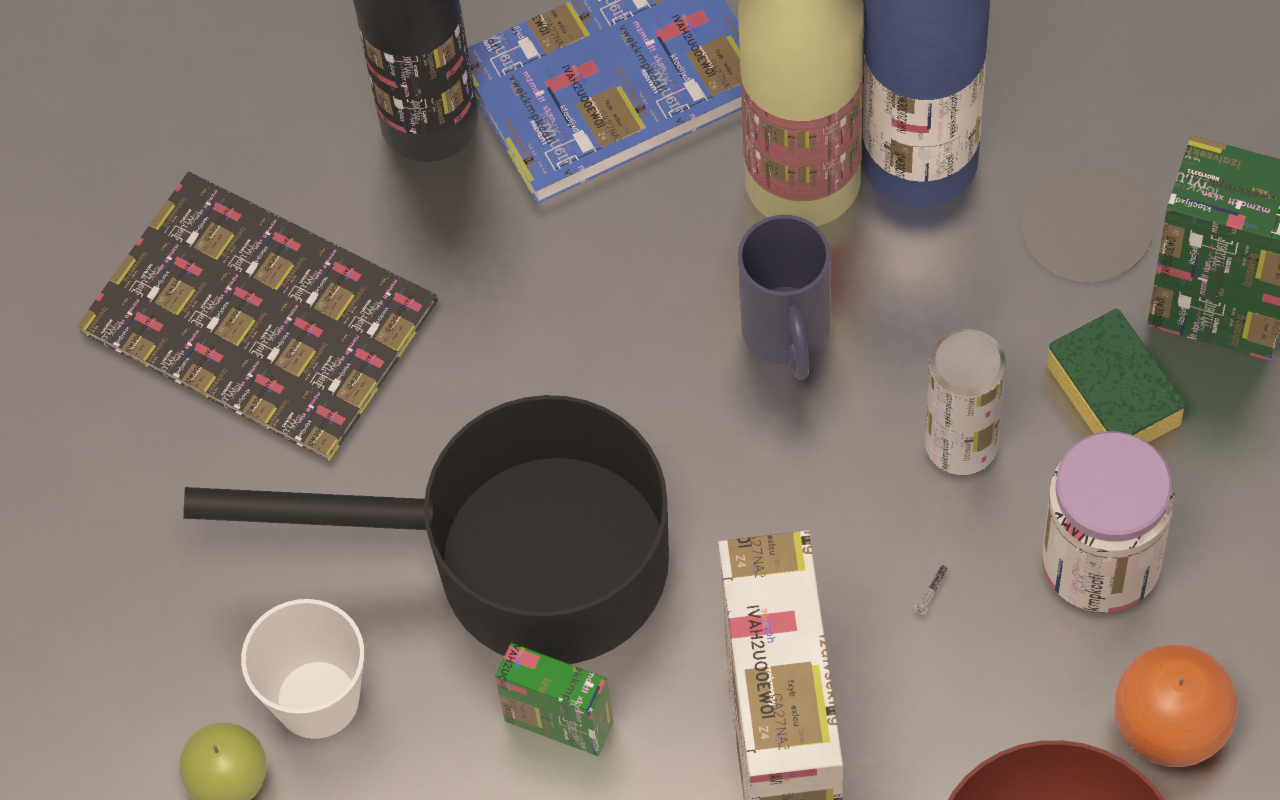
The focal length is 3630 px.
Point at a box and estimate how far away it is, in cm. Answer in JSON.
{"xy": [779, 670], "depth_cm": 232.2}
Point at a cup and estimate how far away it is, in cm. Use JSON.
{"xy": [306, 666], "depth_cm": 258.0}
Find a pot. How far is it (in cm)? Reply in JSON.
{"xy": [518, 525], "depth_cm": 262.2}
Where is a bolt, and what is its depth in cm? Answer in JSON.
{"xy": [930, 591], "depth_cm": 258.0}
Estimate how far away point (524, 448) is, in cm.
262.6
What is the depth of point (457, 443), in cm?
256.1
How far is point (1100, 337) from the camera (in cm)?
263.5
